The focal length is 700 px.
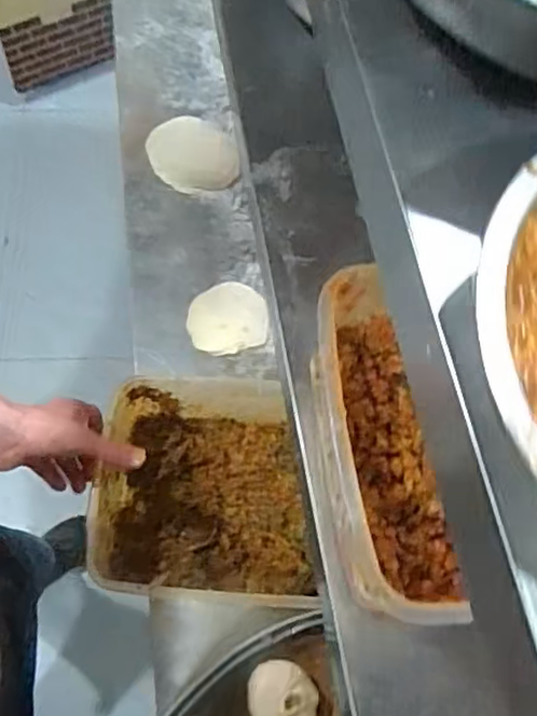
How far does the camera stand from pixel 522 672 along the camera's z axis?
1.448ft

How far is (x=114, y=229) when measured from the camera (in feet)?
5.250

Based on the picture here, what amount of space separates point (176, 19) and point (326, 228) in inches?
22.25

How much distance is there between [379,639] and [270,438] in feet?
1.070

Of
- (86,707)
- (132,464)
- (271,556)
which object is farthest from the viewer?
(86,707)

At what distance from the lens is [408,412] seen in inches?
18.68

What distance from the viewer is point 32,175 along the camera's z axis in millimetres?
1561

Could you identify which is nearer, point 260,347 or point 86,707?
point 260,347

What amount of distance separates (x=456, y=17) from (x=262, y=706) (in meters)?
0.544

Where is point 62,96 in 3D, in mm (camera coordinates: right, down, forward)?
(-470, -595, 1541)

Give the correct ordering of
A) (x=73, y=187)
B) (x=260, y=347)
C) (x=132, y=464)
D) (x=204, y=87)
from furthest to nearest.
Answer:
(x=73, y=187) → (x=204, y=87) → (x=260, y=347) → (x=132, y=464)

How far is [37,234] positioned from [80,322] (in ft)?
0.749

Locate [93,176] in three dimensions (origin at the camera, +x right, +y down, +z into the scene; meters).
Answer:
(-0.407, -0.421, 1.582)

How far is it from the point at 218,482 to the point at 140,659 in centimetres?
72.6

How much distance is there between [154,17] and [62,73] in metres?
0.662

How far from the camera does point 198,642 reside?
0.697m

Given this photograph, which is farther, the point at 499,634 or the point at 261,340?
the point at 261,340

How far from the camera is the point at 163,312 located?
828 millimetres

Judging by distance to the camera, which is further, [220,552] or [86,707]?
[86,707]

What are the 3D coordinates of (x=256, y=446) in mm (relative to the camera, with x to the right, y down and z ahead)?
(-15, 94, 761)

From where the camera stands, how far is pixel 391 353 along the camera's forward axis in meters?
0.478

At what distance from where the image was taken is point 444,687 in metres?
0.447

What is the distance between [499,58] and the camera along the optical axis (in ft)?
0.880
